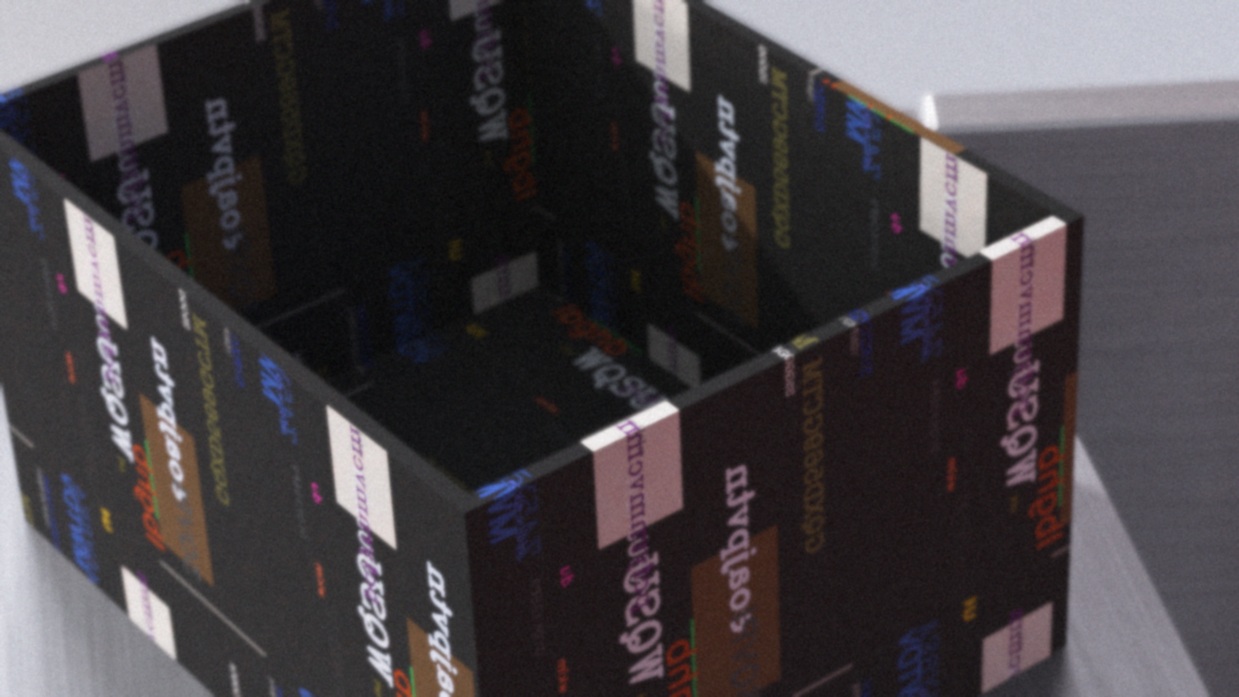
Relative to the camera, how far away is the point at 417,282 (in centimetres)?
56.0

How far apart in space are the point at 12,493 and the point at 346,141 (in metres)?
0.078

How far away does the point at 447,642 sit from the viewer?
16.64 inches

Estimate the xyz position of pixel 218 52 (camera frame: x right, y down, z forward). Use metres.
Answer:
(-0.061, -0.045, 0.514)

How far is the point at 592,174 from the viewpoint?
0.551 meters

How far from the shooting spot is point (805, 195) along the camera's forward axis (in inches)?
19.80

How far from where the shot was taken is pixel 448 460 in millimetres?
537

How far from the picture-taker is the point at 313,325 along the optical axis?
0.550m

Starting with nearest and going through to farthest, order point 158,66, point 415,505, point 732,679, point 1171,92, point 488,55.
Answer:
point 415,505
point 732,679
point 158,66
point 488,55
point 1171,92

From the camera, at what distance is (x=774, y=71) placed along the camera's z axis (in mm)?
497

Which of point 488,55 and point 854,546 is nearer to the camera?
point 854,546

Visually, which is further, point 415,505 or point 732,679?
point 732,679

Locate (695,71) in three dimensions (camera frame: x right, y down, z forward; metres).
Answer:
(0.012, -0.042, 0.515)

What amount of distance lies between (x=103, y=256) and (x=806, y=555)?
0.347 feet

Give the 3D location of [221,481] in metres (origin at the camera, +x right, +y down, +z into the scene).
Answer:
(-0.054, 0.018, 0.462)

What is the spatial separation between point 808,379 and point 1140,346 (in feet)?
0.753

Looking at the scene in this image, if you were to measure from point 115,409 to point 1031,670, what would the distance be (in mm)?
138

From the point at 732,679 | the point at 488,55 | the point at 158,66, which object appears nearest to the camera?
the point at 732,679

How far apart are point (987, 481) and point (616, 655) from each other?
6.5 cm

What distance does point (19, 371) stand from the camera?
0.510 metres

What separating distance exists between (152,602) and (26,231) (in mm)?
59

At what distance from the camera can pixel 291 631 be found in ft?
1.517

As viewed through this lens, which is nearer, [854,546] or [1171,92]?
[854,546]
